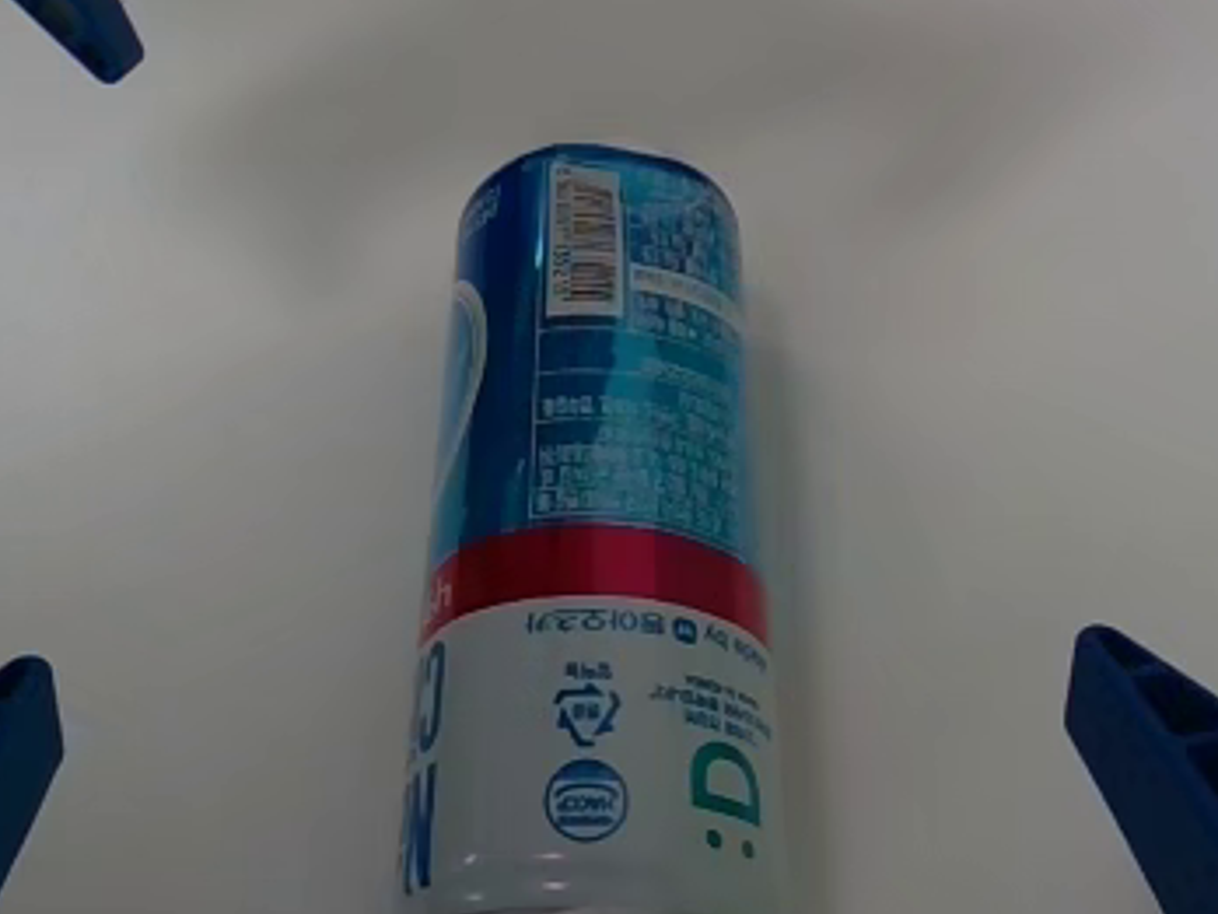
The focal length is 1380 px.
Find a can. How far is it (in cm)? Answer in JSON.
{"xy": [589, 740], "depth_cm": 17.4}
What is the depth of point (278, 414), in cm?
27.2
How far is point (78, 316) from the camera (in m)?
0.293
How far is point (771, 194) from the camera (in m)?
0.297
